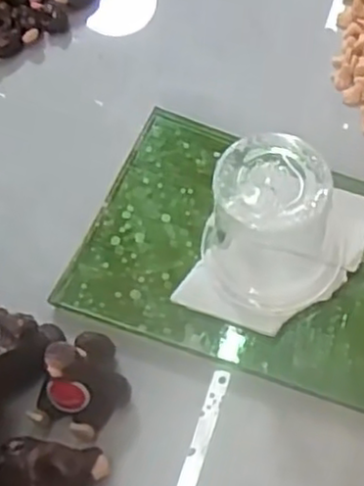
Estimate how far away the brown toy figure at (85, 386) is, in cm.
17.1
